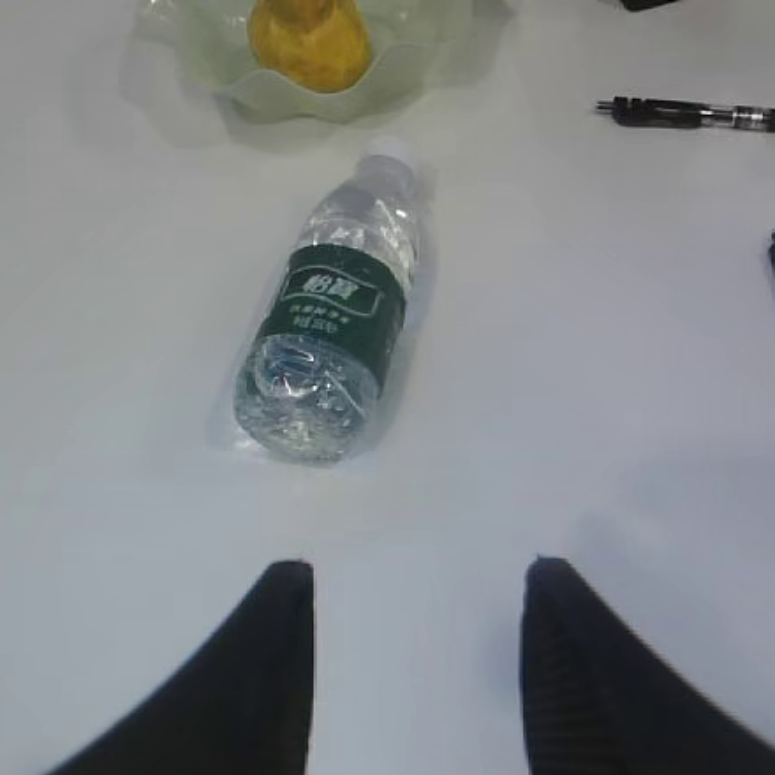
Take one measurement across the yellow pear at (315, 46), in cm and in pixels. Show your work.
Physical size ≈ 7.0 cm
Endpoints: (252, 46), (370, 46)
Size in pixels = 370 - 252 = 118 px
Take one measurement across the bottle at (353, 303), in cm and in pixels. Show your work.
Physical size ≈ 5.9 cm
Endpoints: (284, 274), (402, 325)
Size in pixels = sqrt((402 - 284)^2 + (325 - 274)^2) = 129 px
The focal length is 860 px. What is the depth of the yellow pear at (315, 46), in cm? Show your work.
Depth = focal length * physical size / size in pixels = 860 * 7.0 / 118 = 51.0 cm
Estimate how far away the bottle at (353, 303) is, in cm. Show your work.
Depth = focal length * physical size / size in pixels = 860 * 5.9 / 129 = 39.3 cm
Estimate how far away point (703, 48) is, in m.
0.532
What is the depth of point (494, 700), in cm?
33.1
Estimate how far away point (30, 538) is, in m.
0.393
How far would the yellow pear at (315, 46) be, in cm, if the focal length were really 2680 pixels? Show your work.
Depth = focal length * physical size / size in pixels = 2680 * 7.0 / 118 = 159.0 cm
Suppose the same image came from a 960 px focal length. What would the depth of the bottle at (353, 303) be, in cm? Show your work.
Depth = focal length * physical size / size in pixels = 960 * 5.9 / 129 = 43.9 cm
